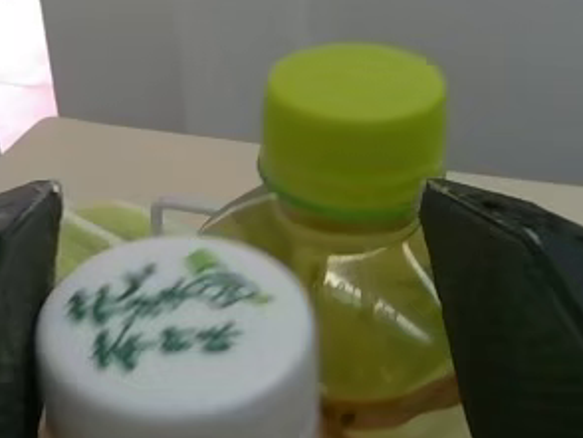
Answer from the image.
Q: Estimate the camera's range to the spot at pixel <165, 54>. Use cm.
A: 82.7
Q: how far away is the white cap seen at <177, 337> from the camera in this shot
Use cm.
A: 7.6
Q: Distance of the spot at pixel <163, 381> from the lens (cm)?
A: 7.2
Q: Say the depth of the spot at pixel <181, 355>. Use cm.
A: 7.4
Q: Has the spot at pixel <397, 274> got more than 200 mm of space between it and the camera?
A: No.
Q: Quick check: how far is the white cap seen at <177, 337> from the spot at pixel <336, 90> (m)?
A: 0.044
